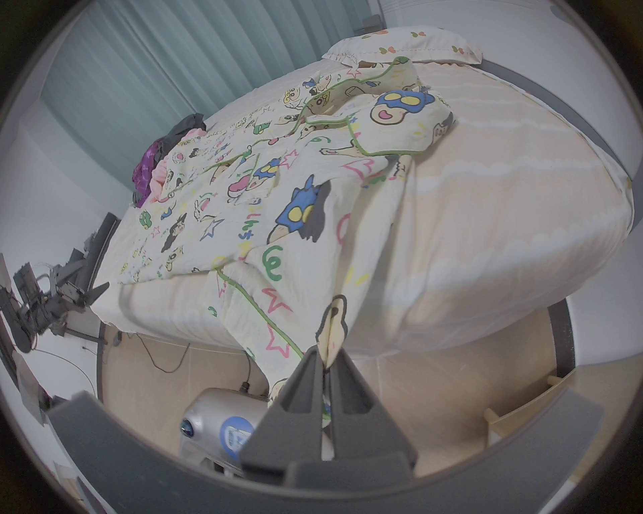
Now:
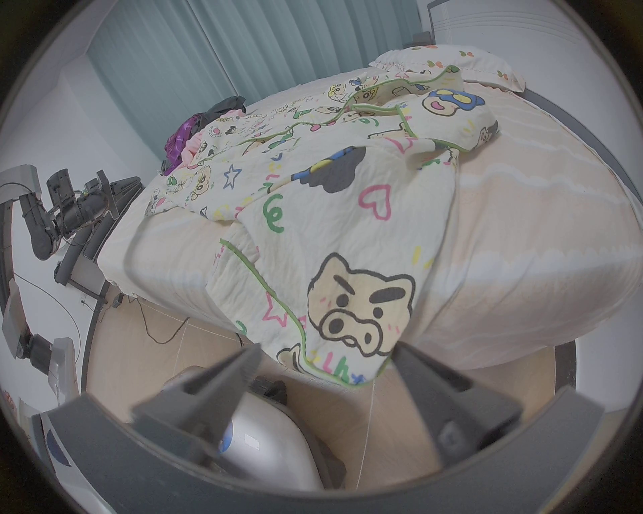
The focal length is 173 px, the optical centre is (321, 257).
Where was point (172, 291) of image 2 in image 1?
[174, 329]
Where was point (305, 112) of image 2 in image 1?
[263, 127]
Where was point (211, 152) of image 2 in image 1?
[179, 180]
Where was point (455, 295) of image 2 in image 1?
[418, 300]
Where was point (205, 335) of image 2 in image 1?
[211, 356]
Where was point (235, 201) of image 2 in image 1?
[213, 244]
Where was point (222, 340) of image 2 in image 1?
[229, 357]
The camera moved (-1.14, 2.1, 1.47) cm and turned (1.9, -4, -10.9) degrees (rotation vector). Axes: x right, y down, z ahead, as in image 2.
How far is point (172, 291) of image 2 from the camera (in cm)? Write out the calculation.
Match in image 1: (174, 329)
Lens distortion: too large to triangulate
Depth ~ 17.3 cm
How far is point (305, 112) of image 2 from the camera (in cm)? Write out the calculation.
Match in image 1: (263, 127)
Lens distortion: too large to triangulate
Depth ~ 25.2 cm
